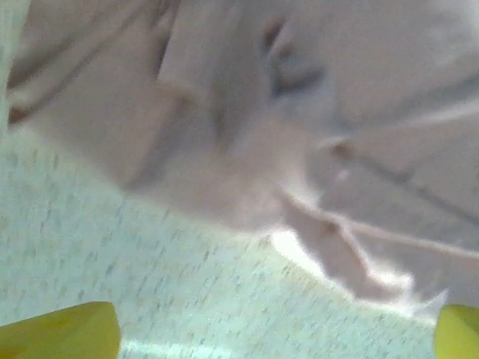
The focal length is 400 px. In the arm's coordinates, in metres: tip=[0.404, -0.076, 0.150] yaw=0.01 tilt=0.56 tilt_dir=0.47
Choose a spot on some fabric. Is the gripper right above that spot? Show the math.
Fabric: at (370, 101)
Going straight down, the gripper lands at: (148, 189)
Gap right in the image ≈ 0.147 m
Gap up in the image ≈ 0.043 m
Image right, in the arm's axes = (cos(yaw), sin(yaw)) = (cos(0.01), sin(0.01)) = (1.000, 0.010)
Image up, in the arm's axes = (-sin(yaw), cos(yaw)) = (-0.010, 1.000)
Move = gap right * image right + gap up * image up = 0.147 * (1.000, 0.010) + 0.043 * (-0.010, 1.000) = (0.147, 0.044) m
Target = tip + move = (0.404, -0.076) + (0.147, 0.044) = (0.551, -0.032) m
Distance to move = sqrt(0.147^2 + 0.044^2) = 0.153 m
Lined up (within 0.02 m)? 0.153 >= 0.02, so no
